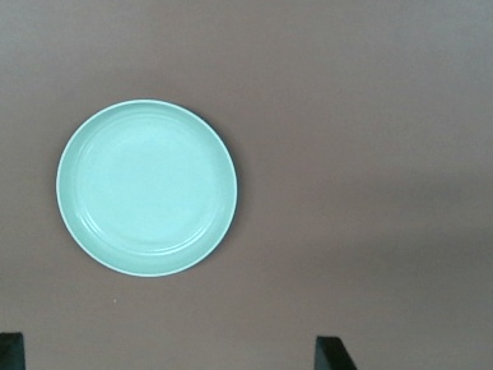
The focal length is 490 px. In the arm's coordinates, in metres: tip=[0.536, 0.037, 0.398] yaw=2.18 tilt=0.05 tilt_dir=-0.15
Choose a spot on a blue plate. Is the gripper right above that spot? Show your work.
Blue plate: pixel (145, 172)
Where the gripper would land: (206, 167)
Offset right in the image ≈ -0.069 m
Offset up in the image ≈ -0.006 m
Image right, in the arm's axes = (cos(yaw), sin(yaw)) = (cos(2.18), sin(2.18)) = (-0.572, 0.820)
Image up, in the arm's axes = (-sin(yaw), cos(yaw)) = (-0.820, -0.572)
Move = offset right × image right + offset up × image up = -0.069 × (-0.572, 0.820) + (-0.006) × (-0.820, -0.572) = (0.044, -0.053) m
New position = tip + move = (0.536, 0.037) + (0.044, -0.053) = (0.580, -0.016) m
Distance to move = √(0.044² + (-0.053)²) = 0.069 m
Lined up (within 0.02 m)? 0.069 ≥ 0.02, so no
